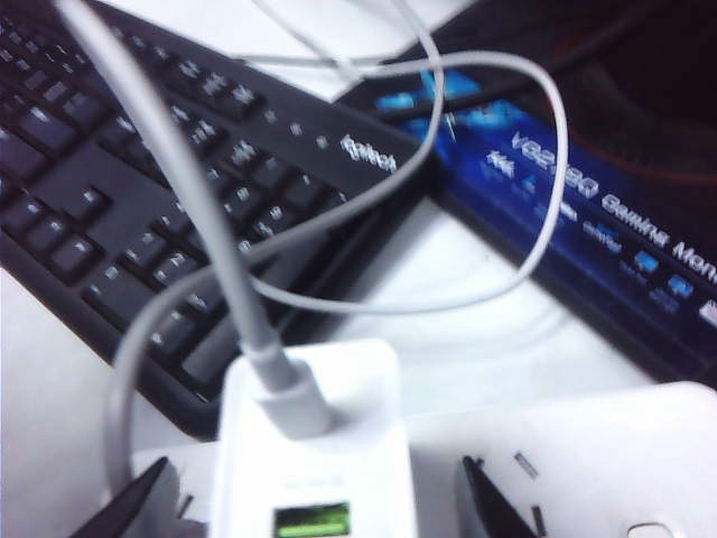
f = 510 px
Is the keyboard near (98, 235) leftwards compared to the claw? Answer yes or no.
Yes.
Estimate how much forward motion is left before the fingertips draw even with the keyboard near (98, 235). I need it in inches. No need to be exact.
5
